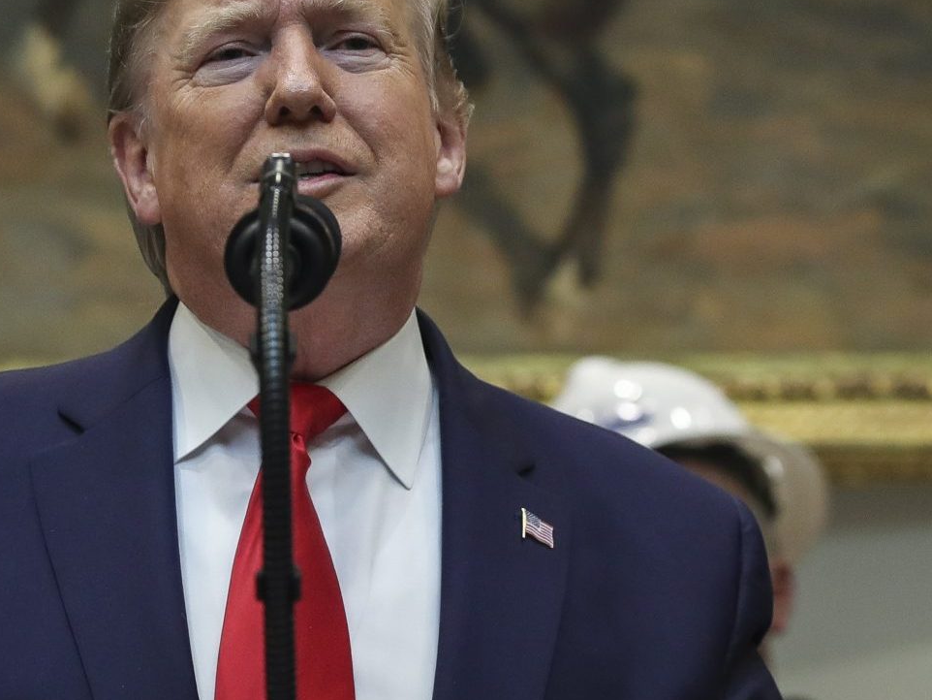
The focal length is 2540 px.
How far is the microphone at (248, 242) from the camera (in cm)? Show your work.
Opposite edges: (223, 251), (341, 251)
Physical span across the view ~ 9.4 cm
Span in pixels = 341 - 223 = 118 px
Depth = focal length * physical span / span in pixels = 2540 * 9.4 / 118 = 202.3 cm
